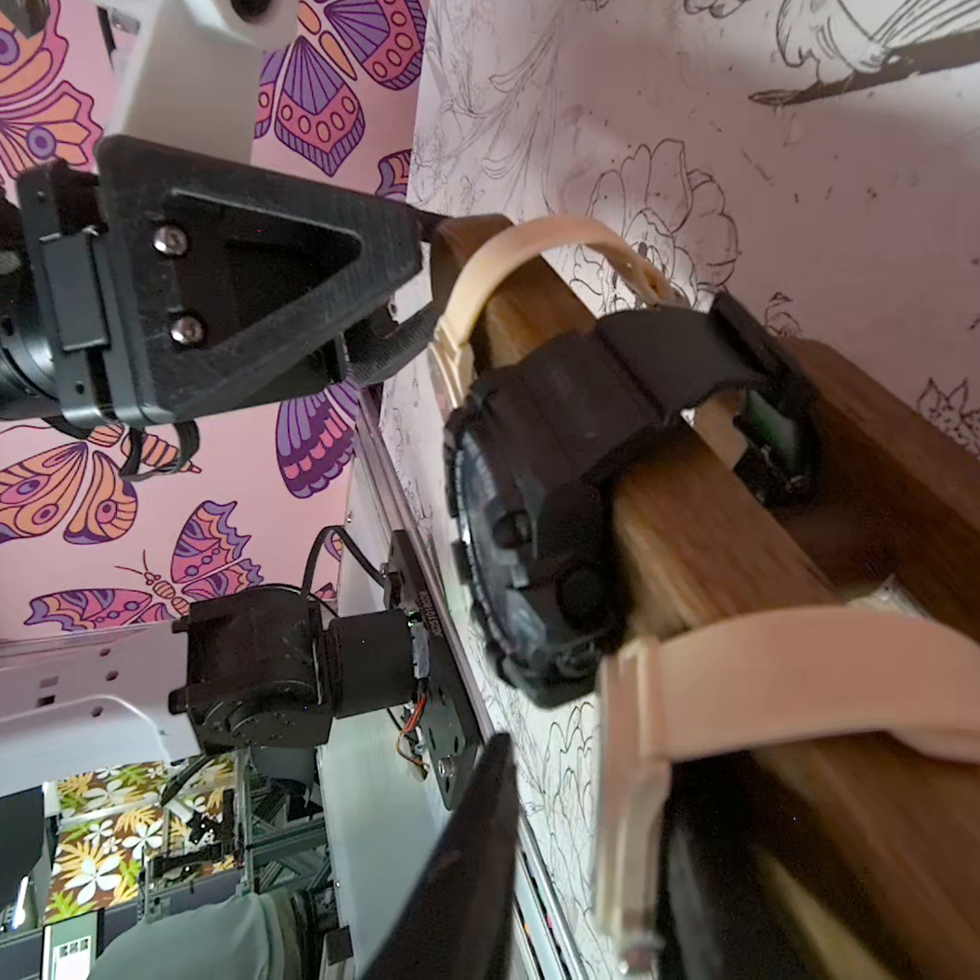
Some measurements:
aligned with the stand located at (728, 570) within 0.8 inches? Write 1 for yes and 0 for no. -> 0
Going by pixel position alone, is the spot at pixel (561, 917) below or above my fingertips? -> The spot at pixel (561, 917) appears below the fingertips in the picture.
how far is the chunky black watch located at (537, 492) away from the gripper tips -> My estimate: 4.0 centimetres.
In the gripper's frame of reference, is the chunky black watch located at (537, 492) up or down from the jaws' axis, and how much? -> Move the gripper 3.4 centimetres up.
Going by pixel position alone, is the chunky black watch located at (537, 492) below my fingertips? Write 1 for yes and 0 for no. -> 0.
